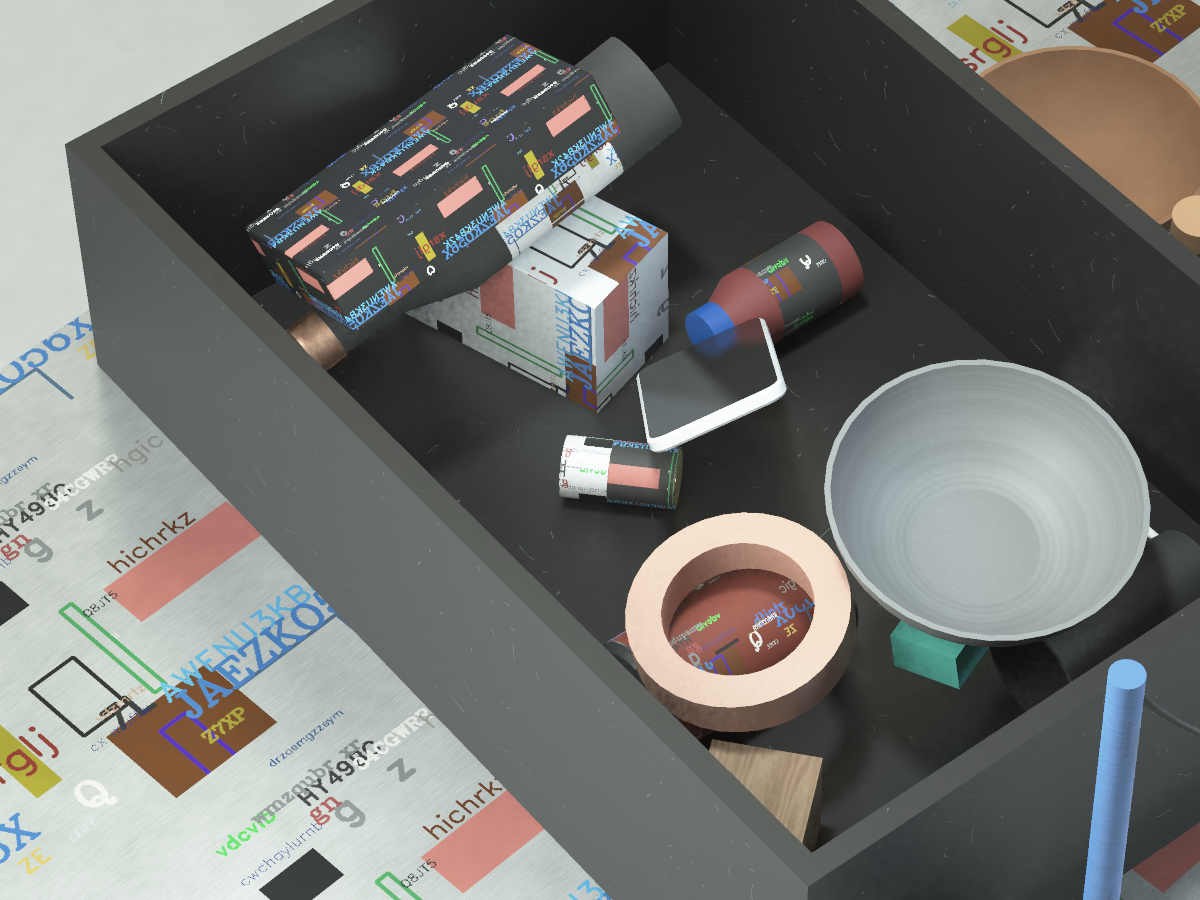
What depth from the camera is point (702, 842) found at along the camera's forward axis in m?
2.099

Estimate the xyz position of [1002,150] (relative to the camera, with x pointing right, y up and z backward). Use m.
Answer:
(0.209, 0.155, -2.353)

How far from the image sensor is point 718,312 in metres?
2.430

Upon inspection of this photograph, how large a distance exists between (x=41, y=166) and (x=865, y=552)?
164.4 cm

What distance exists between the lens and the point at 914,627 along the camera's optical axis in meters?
2.192

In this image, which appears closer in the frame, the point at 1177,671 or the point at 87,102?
the point at 1177,671

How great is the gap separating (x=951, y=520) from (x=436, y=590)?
0.855 ft

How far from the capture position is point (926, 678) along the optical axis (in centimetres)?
231.2

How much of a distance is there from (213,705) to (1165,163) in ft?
2.067

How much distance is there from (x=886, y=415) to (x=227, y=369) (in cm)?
33.7

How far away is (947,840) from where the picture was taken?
6.841 feet

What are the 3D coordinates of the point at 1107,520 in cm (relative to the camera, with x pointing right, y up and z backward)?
(25.1, -3.5, -224.2)

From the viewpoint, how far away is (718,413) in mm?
2275

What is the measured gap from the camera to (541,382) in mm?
2446

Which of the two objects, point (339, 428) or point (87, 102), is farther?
point (87, 102)

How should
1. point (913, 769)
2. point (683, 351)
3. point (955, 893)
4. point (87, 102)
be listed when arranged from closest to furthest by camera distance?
point (955, 893), point (913, 769), point (683, 351), point (87, 102)

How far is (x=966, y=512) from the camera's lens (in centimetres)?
226.2

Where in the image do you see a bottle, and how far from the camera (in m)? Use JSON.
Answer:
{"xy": [783, 286], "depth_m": 2.435}
